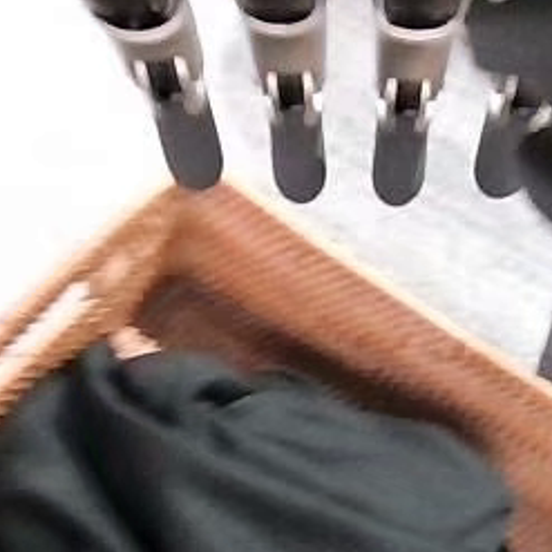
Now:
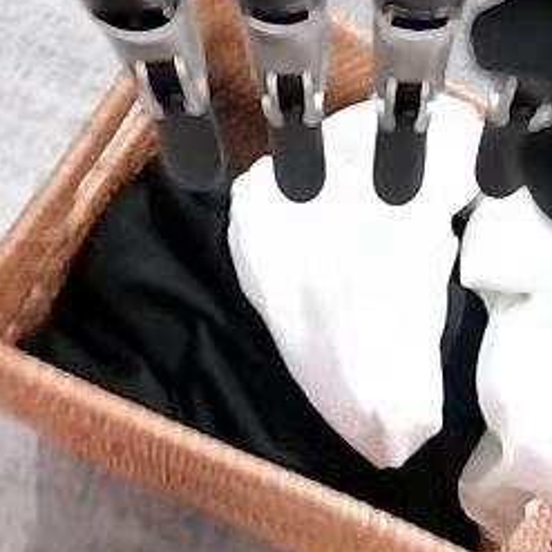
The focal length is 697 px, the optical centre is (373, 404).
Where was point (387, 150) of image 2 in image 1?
on the gripper
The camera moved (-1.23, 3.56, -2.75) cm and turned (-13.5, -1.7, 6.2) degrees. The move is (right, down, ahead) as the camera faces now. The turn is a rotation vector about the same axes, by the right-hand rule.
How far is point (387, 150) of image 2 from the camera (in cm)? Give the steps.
Same point in image 1: it moves with the camera, so can't triangulate
Depth ≈ 18.8 cm
